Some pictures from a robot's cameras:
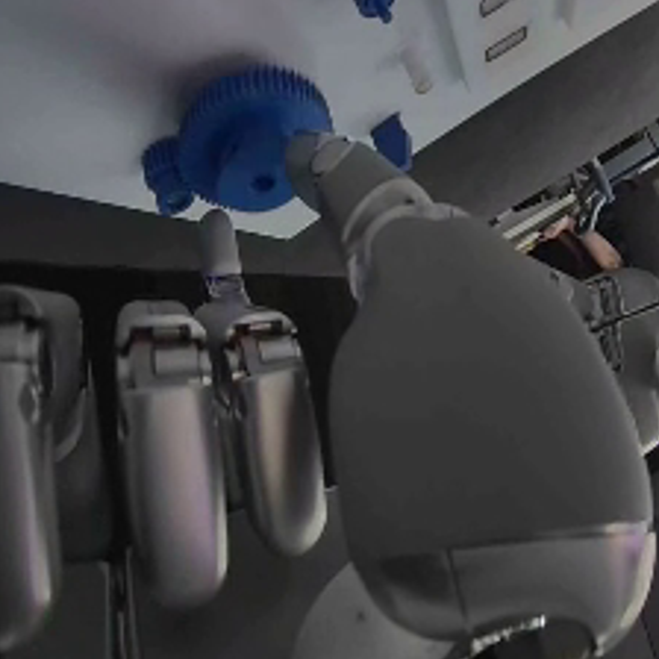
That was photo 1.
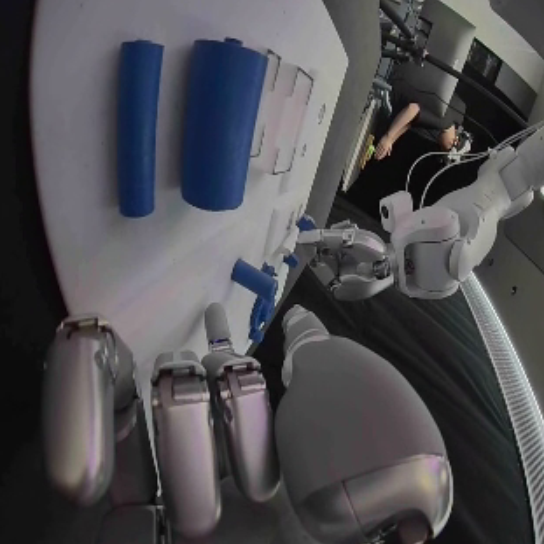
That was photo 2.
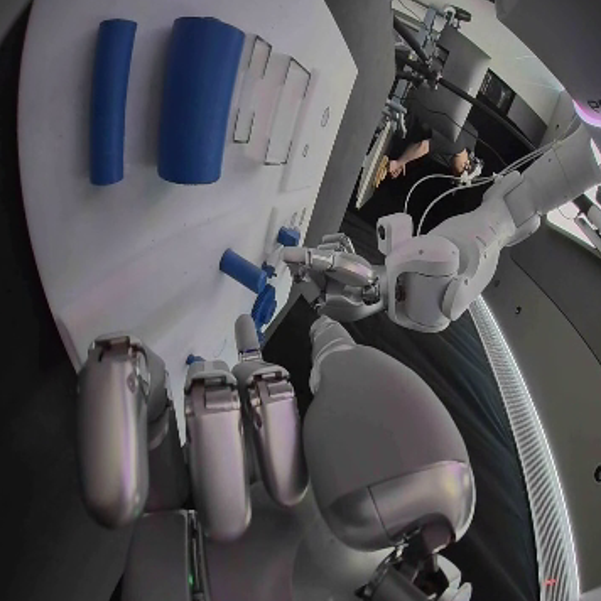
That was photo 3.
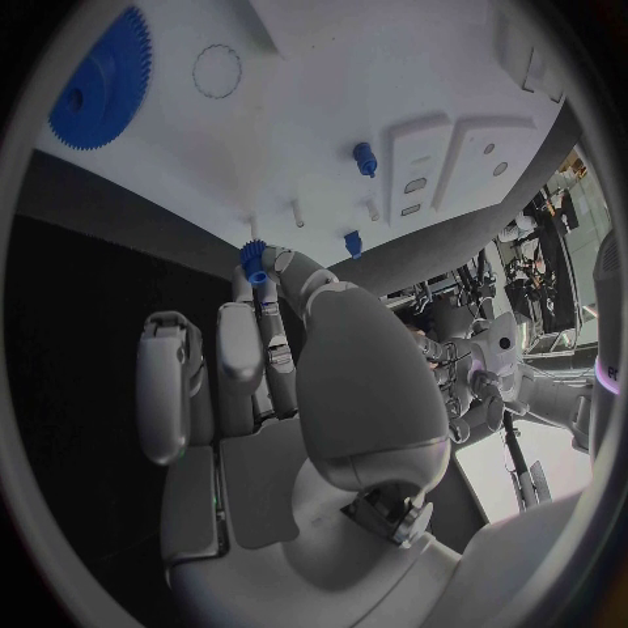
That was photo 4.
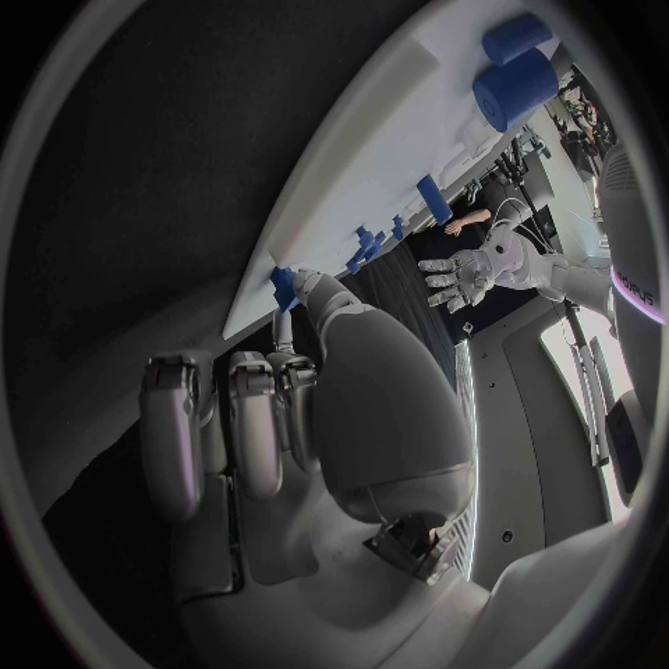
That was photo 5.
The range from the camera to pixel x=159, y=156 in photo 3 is 3.6 inches.
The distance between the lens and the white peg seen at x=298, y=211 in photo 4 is 5.5 inches.
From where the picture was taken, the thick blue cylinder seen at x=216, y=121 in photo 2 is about 3.7 inches away.
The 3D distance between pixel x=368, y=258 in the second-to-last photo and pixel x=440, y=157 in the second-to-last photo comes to 7.7 inches.
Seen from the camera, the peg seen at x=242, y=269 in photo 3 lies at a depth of 6.7 inches.
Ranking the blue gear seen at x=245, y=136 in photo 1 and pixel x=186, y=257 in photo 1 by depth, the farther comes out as pixel x=186, y=257 in photo 1.
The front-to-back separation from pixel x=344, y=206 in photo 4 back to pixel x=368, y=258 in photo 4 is 5.5 inches.
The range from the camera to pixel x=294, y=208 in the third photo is 11.9 inches.
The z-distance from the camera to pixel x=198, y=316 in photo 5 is 4.4 inches.
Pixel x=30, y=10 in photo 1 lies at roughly 2.7 inches from the camera.
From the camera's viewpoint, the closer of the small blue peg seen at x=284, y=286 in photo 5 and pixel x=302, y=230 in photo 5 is pixel x=302, y=230 in photo 5.
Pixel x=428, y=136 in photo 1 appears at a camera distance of 9.6 inches.
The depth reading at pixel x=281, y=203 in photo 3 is 10.2 inches.
